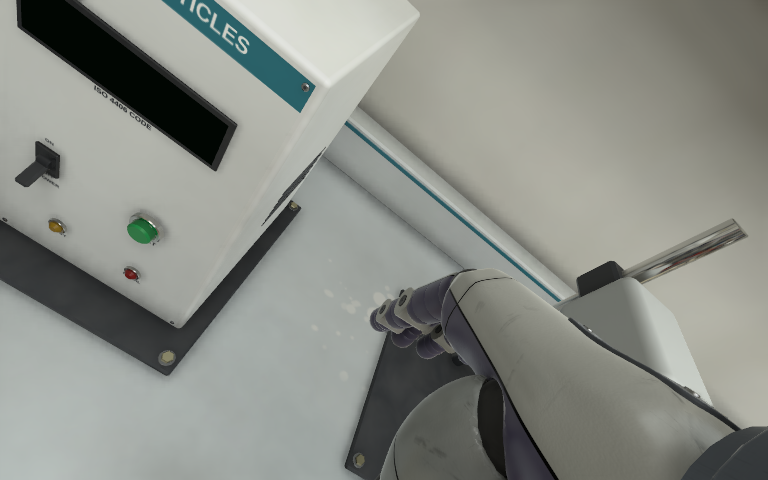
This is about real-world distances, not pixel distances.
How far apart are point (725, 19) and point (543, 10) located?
0.223 meters

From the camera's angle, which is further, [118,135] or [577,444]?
[118,135]

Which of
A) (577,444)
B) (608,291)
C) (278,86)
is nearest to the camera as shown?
(577,444)

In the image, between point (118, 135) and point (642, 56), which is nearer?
point (118, 135)

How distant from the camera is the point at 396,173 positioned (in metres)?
0.673

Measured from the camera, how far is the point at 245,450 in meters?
0.367

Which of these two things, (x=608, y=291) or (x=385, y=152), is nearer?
(x=608, y=291)

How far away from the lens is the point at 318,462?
0.401m

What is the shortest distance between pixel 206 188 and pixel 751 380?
3.783 feet

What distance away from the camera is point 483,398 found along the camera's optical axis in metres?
0.092

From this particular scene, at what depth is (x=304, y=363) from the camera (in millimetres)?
452

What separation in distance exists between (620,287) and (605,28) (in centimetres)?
37.5

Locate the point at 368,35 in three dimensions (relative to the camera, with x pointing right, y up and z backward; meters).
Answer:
(-0.010, 0.135, -0.245)

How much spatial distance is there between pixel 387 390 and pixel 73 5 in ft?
1.541

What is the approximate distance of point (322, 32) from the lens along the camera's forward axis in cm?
20.6

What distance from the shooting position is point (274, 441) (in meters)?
0.386

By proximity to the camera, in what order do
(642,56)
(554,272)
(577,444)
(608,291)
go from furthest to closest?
(554,272)
(642,56)
(608,291)
(577,444)

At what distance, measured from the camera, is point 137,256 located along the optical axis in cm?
31.7

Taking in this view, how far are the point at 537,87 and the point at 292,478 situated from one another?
2.039 ft

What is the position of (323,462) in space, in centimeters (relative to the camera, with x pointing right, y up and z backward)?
(-6.6, -24.2, -40.4)

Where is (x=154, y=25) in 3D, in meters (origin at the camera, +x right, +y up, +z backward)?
(-0.115, 0.108, -0.186)

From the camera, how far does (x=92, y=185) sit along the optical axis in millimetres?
276

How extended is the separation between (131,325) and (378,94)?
1.666 ft
